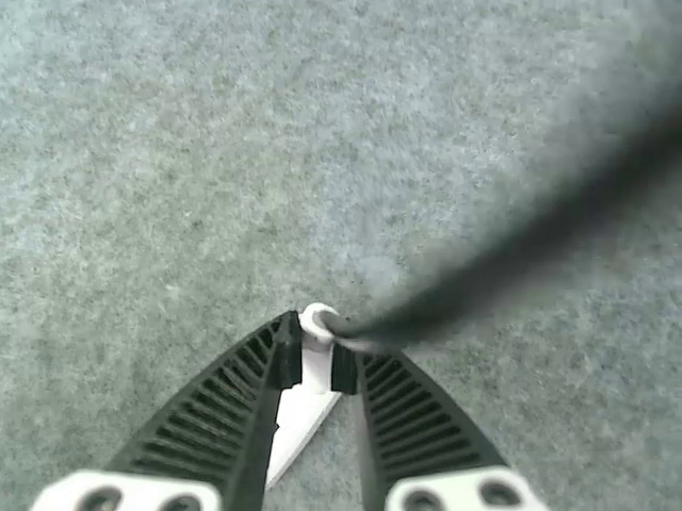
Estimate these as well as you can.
viewer distance to pixel (442, 472)	8 cm
depth of pixel (169, 28)	22 cm
camera-to-pixel (664, 121) distance	19 cm
pixel (442, 472) distance from pixel (402, 28)	18 cm
measured depth of pixel (402, 28)	21 cm
measured distance pixel (664, 121) to pixel (587, 303)	8 cm
spatial distance pixel (588, 244) to pixel (571, 401)	6 cm
